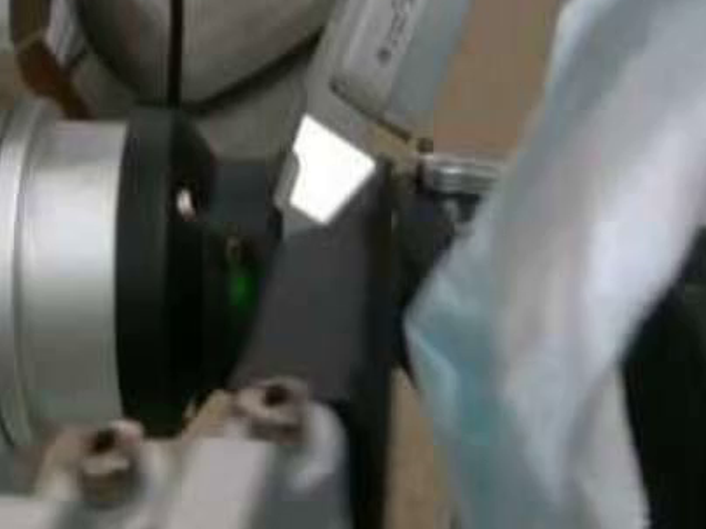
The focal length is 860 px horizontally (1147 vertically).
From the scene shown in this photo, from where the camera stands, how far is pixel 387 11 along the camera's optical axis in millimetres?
219

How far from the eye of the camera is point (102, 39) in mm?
1131

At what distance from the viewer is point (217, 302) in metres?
0.227

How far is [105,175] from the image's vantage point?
0.728 feet

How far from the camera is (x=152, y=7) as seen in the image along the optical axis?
1.053 meters

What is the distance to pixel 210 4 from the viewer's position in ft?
3.479

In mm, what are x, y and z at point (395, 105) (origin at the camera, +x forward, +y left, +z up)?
(225, -12, 32)

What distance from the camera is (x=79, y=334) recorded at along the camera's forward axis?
0.217m

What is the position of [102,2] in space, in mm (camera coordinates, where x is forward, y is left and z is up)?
(1085, 309, 245)

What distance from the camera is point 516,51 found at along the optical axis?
92.4 cm

